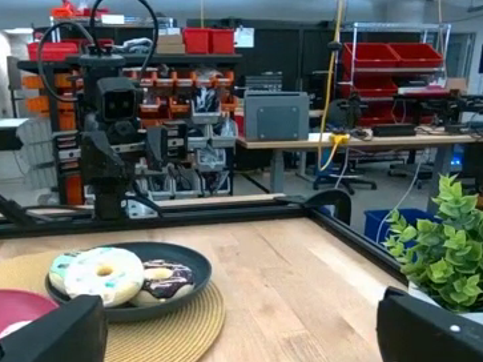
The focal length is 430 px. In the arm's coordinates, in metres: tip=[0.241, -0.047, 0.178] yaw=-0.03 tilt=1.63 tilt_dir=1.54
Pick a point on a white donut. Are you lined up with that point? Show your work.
White donut: at (105, 270)
Going straight down, the gripper lands: below the picture
Error right in the picture ≈ -0.116 m
Error up in the picture ≈ 0.335 m
Picture right, in the arm's axes = (cos(yaw), sin(yaw)) = (cos(-0.03), sin(-0.03)) = (1.000, -0.030)
Picture up, in the arm's axes = (-sin(yaw), cos(yaw)) = (0.030, 1.000)
Move = error right × picture right + error up × picture up = -0.116 × (1.000, -0.030) + 0.335 × (0.030, 1.000) = (-0.106, 0.338) m
New position = tip + move = (0.241, -0.047) + (-0.106, 0.338) = (0.135, 0.291) m
Length of the move = √((-0.106)² + 0.338²) = 0.354 m
Lined up (within 0.02 m)? 0.354 ≥ 0.02, so no
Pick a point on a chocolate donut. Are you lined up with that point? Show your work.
Chocolate donut: at (169, 281)
Going straight down, the gripper lands: below the picture
Error right in the picture ≈ -0.048 m
Error up in the picture ≈ 0.340 m
Picture right, in the arm's axes = (cos(yaw), sin(yaw)) = (cos(-0.03), sin(-0.03)) = (1.000, -0.030)
Picture up, in the arm's axes = (-sin(yaw), cos(yaw)) = (0.030, 1.000)
Move = error right × picture right + error up × picture up = -0.048 × (1.000, -0.030) + 0.340 × (0.030, 1.000) = (-0.038, 0.341) m
New position = tip + move = (0.241, -0.047) + (-0.038, 0.341) = (0.203, 0.294) m
Length of the move = √((-0.038)² + 0.341²) = 0.343 m
Lined up (within 0.02 m)? 0.343 ≥ 0.02, so no
